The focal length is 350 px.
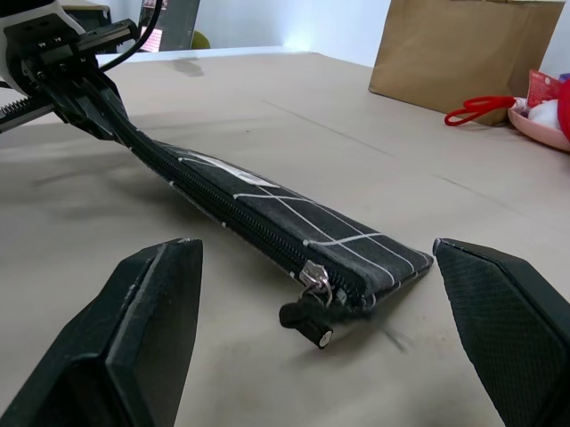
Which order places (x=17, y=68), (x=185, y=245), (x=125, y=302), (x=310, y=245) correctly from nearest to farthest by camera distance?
(x=125, y=302) < (x=185, y=245) < (x=310, y=245) < (x=17, y=68)

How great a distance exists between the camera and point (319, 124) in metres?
0.44

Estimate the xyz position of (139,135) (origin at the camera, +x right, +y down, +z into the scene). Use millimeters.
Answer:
(-75, -42, 190)

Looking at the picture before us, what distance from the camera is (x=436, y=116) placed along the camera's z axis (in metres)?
0.51

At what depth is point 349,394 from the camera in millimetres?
129

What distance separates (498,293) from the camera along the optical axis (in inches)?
2.84

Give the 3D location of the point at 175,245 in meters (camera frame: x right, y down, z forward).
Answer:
(-0.024, 0.007, 0.083)

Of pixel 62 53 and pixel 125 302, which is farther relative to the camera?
pixel 62 53

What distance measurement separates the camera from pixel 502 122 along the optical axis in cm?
49.3

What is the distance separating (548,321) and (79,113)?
240 mm

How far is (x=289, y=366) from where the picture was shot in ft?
0.45

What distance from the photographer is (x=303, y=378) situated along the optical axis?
0.441ft

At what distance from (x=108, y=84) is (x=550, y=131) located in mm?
480

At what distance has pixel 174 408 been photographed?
0.240ft

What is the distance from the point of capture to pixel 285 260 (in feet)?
0.42

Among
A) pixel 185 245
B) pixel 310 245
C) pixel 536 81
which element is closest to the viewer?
pixel 185 245

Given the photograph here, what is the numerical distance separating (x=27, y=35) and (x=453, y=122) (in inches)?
18.23

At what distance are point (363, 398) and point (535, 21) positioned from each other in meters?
0.52

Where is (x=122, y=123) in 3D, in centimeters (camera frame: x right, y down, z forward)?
(-8.9, -5.1, 19.9)

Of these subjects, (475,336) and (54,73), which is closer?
(475,336)

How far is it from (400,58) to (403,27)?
44 millimetres

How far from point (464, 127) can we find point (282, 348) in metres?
0.44

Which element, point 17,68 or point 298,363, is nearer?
point 298,363
